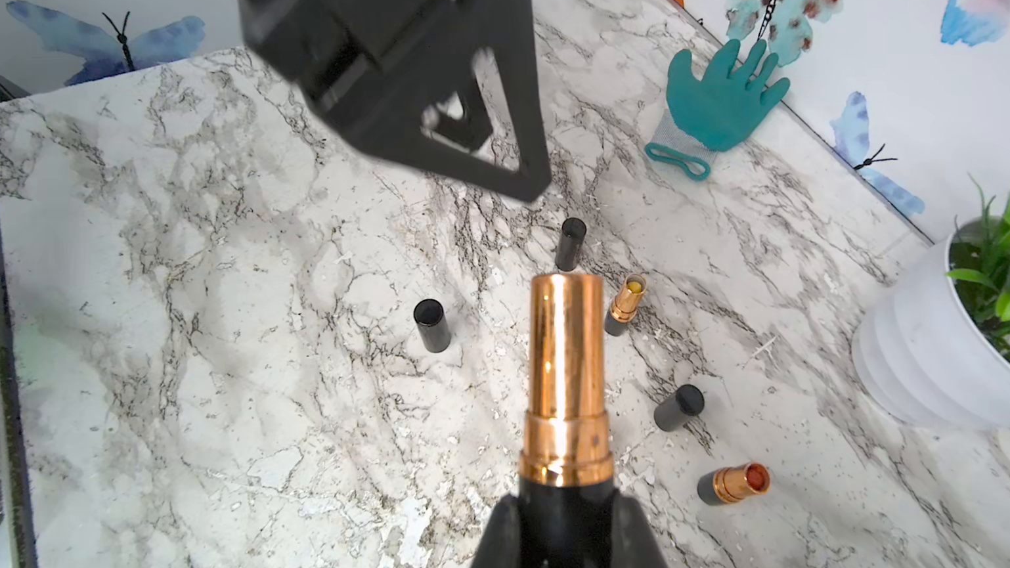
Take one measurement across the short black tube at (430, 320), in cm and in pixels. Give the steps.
Real size ≈ 4.0 cm
Endpoints: (423, 299), (441, 351)
Apparent size = √((441 - 423)² + (351 - 299)²) = 55 px
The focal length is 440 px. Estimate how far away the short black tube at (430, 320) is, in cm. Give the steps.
Distance = focal length × real size / apparent size = 440 × 4.0 / 55 = 32.0 cm
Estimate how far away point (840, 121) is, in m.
0.51
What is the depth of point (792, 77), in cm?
53.2
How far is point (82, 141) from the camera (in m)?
0.37
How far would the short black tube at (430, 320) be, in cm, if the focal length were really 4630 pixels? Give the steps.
Distance = focal length × real size / apparent size = 4630 × 4.0 / 55 = 336.7 cm
